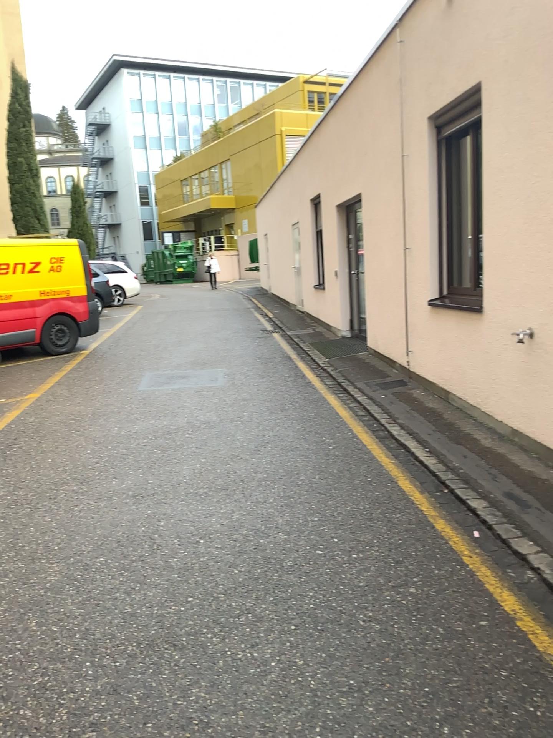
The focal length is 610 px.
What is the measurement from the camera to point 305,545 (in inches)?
128

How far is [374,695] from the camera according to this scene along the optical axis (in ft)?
7.07

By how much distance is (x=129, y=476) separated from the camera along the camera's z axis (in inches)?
171

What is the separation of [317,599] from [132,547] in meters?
1.10

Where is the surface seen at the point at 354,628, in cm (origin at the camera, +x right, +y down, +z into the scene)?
(33, 111, 253)

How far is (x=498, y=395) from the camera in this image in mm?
4746

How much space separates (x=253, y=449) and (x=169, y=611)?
2135mm

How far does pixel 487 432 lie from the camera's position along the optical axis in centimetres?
483

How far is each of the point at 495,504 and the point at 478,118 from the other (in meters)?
3.00

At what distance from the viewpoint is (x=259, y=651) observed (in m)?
2.41

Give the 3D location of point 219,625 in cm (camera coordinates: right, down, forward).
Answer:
(-24, 111, 258)

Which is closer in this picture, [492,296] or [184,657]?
[184,657]

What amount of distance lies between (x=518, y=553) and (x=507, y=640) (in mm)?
706

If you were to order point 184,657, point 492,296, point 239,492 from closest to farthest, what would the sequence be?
point 184,657 < point 239,492 < point 492,296

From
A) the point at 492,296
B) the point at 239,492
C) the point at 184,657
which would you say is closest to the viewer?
the point at 184,657

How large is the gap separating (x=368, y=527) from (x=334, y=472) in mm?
846

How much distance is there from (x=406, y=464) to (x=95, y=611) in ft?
7.92

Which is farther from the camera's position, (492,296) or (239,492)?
(492,296)

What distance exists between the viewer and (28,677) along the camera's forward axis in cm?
231

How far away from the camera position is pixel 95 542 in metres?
3.36

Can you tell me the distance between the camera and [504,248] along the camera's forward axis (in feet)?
14.6

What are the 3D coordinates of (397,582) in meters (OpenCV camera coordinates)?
(0.57, 1.04, 2.87)
